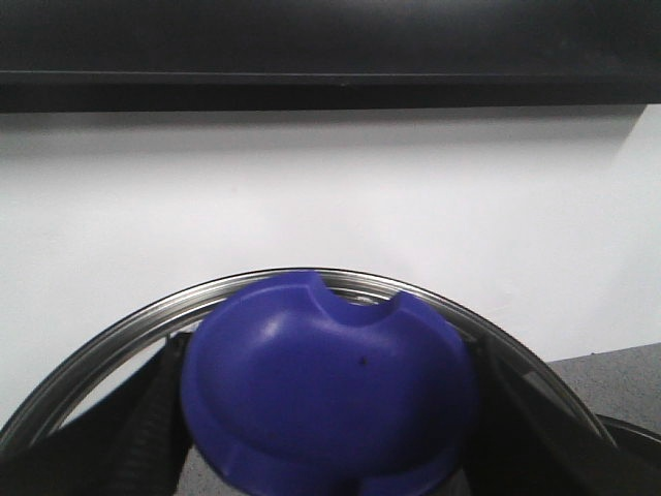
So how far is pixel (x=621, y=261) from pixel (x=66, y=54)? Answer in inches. 20.8
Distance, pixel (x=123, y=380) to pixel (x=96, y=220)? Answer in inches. 12.0
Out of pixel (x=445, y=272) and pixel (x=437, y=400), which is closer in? pixel (x=437, y=400)
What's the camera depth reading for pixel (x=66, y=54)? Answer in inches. 10.4
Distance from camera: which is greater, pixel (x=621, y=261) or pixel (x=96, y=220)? pixel (x=621, y=261)
